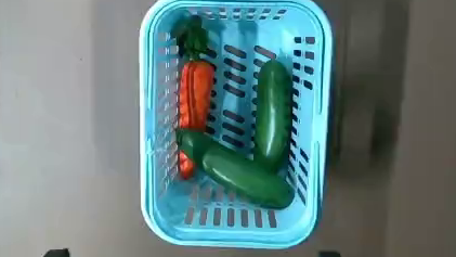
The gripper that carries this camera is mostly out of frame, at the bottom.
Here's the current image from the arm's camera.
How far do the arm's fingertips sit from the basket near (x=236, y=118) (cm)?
It measures 44.3 centimeters.
